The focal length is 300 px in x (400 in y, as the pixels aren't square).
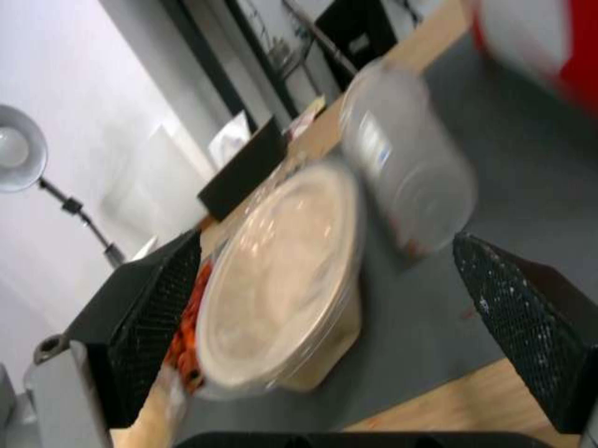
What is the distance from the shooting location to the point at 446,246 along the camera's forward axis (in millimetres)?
217

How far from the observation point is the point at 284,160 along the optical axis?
0.715m

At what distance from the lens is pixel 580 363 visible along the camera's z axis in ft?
0.221

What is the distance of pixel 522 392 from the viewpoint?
12.5cm

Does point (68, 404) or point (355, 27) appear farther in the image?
point (355, 27)

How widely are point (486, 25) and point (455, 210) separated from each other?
15.1 centimetres

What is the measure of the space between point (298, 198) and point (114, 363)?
23.6cm

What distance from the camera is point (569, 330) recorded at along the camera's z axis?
70mm

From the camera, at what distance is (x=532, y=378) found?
82 millimetres

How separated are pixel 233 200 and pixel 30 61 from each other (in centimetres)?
59.8

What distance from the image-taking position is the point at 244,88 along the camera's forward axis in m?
1.137

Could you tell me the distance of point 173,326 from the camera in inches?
3.90

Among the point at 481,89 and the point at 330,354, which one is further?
the point at 481,89

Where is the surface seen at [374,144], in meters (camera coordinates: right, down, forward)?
(0.060, -0.047, 0.241)

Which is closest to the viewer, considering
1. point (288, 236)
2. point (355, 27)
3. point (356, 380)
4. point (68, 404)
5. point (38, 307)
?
point (68, 404)

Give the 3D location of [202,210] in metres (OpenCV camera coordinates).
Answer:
(-0.278, -0.025, 0.861)

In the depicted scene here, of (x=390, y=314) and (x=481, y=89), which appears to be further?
(x=481, y=89)

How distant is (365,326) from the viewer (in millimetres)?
225

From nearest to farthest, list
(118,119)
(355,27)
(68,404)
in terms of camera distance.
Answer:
(68,404) → (118,119) → (355,27)

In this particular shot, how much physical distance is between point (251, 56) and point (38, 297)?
1083mm

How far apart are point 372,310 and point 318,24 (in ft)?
8.179

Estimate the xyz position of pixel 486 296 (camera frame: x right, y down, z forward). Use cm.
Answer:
(6.4, 1.9, 10.1)

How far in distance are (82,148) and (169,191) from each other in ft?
0.879
